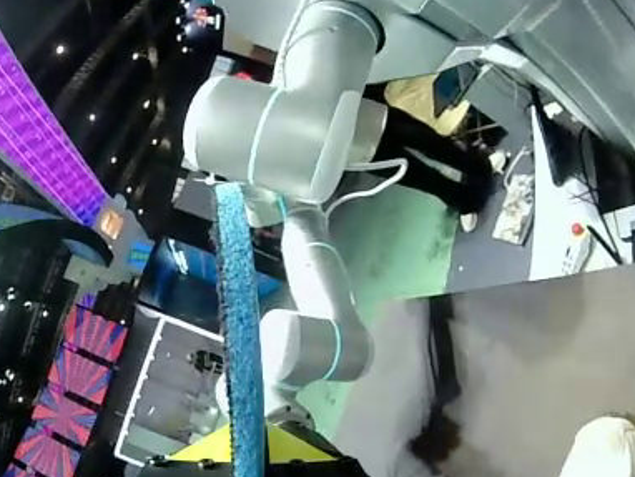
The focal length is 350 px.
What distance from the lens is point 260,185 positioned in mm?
377

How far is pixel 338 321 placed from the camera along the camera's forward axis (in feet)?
1.60

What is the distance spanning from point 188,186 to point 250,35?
20.107 ft

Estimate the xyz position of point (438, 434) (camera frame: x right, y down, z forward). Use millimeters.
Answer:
(230, 338, 535)

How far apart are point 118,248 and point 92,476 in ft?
15.08

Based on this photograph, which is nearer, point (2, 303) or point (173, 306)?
point (2, 303)

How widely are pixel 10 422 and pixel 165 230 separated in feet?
16.04

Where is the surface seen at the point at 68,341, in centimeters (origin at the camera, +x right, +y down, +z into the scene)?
(-465.2, 179.4, 520.2)

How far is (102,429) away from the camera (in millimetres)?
5033

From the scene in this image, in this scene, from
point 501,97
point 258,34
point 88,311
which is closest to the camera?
point 258,34

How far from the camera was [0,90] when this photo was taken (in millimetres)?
2588

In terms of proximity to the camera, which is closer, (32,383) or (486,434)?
(486,434)

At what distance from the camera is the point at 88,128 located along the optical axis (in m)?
4.70

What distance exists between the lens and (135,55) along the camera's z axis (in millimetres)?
5098

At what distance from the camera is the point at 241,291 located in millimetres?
74

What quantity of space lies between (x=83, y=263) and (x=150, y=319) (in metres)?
1.73

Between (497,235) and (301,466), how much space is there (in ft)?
6.19

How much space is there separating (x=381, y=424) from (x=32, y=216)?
5.30 m

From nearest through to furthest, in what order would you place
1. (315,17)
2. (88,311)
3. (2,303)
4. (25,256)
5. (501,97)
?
(315,17) → (501,97) → (2,303) → (25,256) → (88,311)

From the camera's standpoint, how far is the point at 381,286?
2.89m

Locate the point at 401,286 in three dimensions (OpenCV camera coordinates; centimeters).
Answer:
(62.8, 34.1, 255.3)

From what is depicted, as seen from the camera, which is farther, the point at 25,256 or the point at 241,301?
the point at 25,256

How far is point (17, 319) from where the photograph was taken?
4.14 metres
